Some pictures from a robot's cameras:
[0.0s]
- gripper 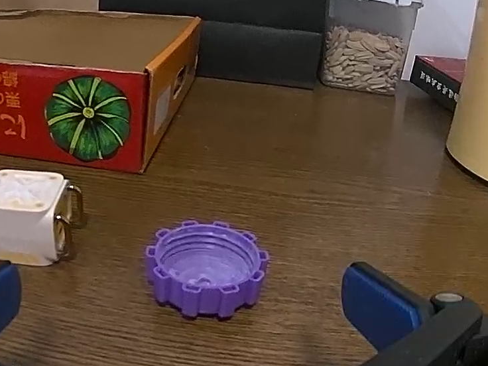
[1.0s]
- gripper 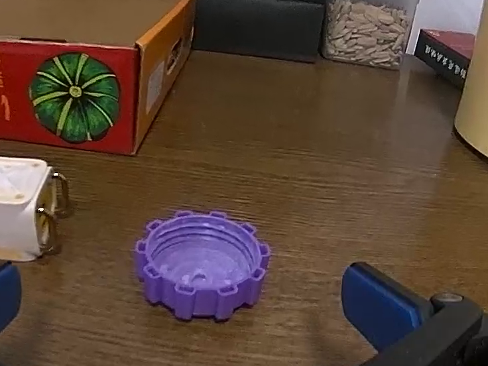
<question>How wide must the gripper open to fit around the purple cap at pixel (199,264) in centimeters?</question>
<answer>5.3 cm</answer>
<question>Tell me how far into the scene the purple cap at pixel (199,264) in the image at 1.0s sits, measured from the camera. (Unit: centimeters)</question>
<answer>19.9 cm</answer>
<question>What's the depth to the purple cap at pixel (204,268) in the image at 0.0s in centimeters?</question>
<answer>21.8 cm</answer>
